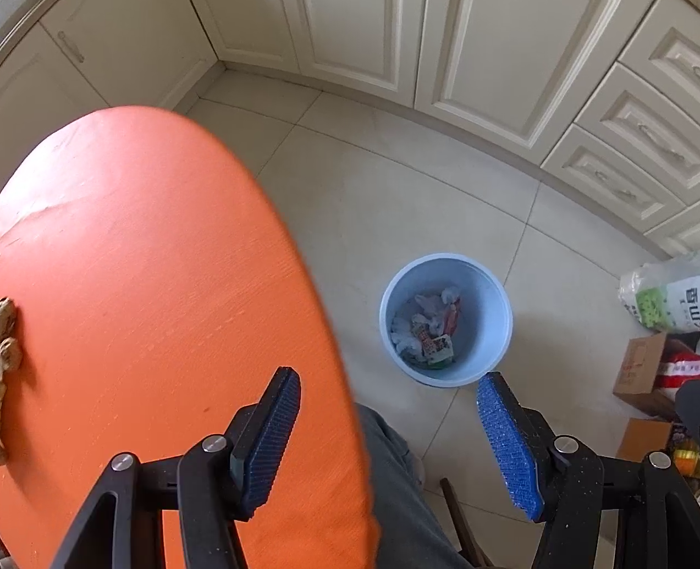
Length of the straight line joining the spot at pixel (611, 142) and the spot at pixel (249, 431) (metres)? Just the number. 0.886
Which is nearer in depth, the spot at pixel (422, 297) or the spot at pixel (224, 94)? spot at pixel (422, 297)
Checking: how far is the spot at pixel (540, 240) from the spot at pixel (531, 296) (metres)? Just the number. 0.169
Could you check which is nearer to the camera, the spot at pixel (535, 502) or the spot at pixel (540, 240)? spot at pixel (535, 502)
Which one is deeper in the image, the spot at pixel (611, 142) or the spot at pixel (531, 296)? spot at pixel (531, 296)
